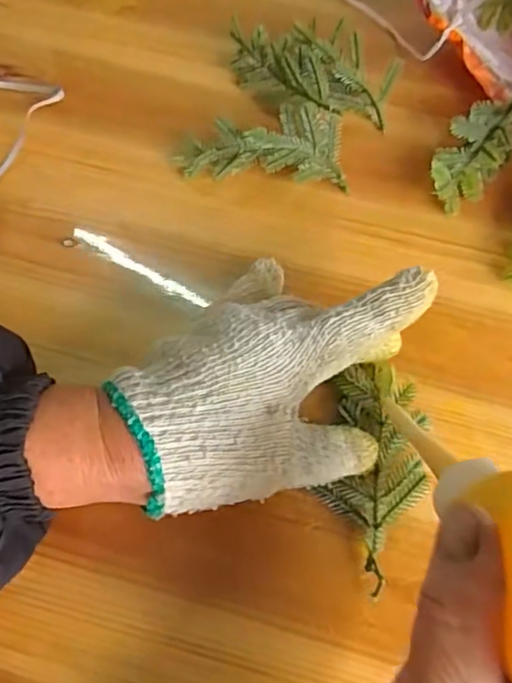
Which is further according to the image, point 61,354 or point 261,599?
point 61,354

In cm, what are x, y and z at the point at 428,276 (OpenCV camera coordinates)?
(8.7, -3.3, 30.8)

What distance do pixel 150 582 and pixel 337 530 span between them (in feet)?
0.31

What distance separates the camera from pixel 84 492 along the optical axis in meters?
0.26

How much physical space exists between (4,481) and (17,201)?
0.741 feet

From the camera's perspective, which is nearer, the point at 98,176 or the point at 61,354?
the point at 61,354

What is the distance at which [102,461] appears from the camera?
0.26 meters

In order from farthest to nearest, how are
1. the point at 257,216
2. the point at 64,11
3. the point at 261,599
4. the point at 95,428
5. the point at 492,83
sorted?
the point at 64,11
the point at 492,83
the point at 257,216
the point at 261,599
the point at 95,428

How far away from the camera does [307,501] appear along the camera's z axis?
12.43 inches

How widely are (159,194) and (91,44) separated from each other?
18.3cm

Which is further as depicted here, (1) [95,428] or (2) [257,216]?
(2) [257,216]

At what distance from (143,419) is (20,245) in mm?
192

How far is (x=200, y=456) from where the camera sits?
257 millimetres

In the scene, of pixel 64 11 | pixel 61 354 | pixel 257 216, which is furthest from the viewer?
pixel 64 11

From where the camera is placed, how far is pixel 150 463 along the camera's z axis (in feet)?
0.83

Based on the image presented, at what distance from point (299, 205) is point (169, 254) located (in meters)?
0.10

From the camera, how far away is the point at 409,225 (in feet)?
1.37

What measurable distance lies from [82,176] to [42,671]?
30.3 cm

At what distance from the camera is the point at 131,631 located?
28.2 centimetres

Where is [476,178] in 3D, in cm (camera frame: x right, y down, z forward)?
(15.6, -11.6, 42.7)

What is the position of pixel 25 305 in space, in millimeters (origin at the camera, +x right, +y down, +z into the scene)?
(-139, -22, 367)

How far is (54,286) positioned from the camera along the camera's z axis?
1.233 ft

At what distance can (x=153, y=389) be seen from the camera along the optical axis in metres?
0.27
